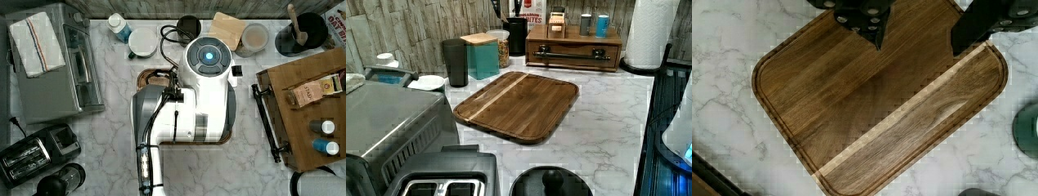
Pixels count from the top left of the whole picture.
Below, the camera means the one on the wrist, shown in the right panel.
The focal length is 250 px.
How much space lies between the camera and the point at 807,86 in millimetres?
453

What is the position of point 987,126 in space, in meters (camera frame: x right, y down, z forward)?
(0.212, 0.056, 0.450)

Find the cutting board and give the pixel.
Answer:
(871, 105)

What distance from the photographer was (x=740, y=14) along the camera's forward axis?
19.20 inches

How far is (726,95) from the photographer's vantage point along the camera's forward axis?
1.530ft

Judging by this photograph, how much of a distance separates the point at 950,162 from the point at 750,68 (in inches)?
15.82

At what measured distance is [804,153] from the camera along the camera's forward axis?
43.5 centimetres

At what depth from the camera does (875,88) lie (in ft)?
1.473

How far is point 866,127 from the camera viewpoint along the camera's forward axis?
17.29 inches

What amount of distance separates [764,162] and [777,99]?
0.114 meters

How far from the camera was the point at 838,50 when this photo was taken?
462 millimetres

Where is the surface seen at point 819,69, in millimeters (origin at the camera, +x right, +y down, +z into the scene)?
(-89, -47, 457)

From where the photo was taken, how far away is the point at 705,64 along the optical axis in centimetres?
47.4

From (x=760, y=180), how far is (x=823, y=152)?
0.124m

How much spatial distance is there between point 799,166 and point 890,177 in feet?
0.529
